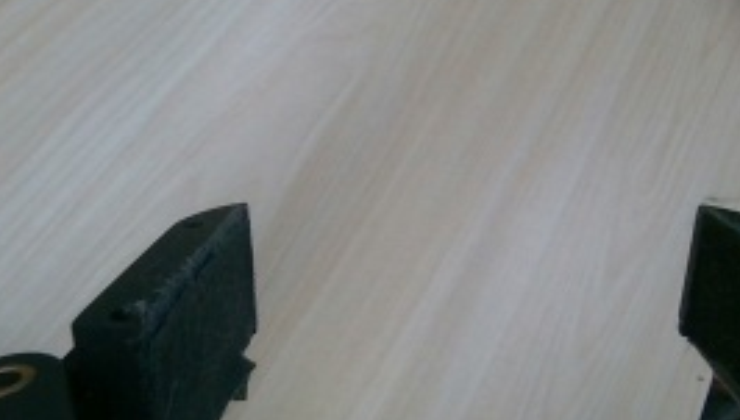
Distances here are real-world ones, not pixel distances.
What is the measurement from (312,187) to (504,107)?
108 mm

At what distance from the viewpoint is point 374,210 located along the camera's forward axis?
275 millimetres

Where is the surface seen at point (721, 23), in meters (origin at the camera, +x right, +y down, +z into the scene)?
(0.215, -0.114, 0.350)

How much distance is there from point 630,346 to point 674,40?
7.20 inches

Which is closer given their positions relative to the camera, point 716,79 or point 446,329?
point 446,329

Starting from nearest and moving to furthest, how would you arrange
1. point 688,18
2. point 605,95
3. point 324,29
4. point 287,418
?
point 287,418 < point 324,29 < point 605,95 < point 688,18

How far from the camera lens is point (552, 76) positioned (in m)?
0.315

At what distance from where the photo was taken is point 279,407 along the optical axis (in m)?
0.246

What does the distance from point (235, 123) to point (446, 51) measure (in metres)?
0.113

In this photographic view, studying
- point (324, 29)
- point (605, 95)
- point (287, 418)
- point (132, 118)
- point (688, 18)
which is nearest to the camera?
point (287, 418)

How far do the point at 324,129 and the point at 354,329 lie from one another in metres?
0.092

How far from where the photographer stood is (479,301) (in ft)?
0.896

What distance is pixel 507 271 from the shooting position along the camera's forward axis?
0.917ft

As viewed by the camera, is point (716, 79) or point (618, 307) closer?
point (618, 307)

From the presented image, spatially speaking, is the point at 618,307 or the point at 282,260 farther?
the point at 618,307

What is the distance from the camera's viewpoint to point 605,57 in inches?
12.81

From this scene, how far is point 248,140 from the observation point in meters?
0.273

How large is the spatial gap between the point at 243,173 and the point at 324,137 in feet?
0.131

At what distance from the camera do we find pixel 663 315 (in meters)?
0.289

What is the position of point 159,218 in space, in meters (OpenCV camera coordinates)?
(-0.086, 0.003, 0.257)

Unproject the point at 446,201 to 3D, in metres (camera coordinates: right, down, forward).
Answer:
(0.036, -0.004, 0.283)

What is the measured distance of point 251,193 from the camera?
267mm

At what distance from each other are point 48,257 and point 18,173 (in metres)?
0.037
